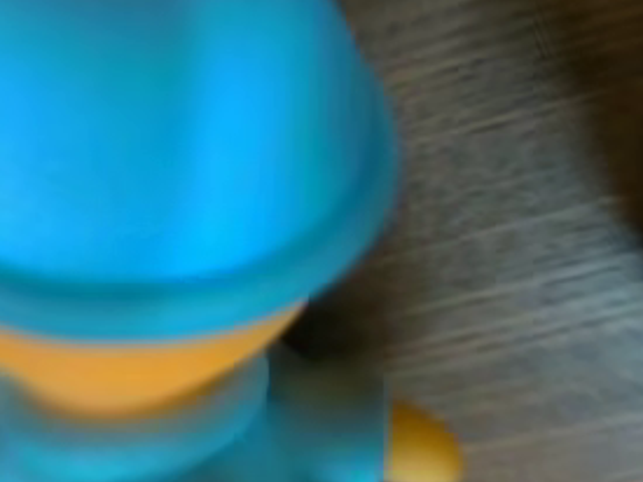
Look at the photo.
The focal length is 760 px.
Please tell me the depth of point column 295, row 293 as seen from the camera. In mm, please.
63
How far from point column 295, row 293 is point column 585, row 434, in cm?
8.7
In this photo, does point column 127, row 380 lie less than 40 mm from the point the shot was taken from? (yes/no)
No.
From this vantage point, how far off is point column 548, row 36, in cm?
10.3
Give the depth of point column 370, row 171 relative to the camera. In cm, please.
6.9
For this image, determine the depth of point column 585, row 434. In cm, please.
13.2
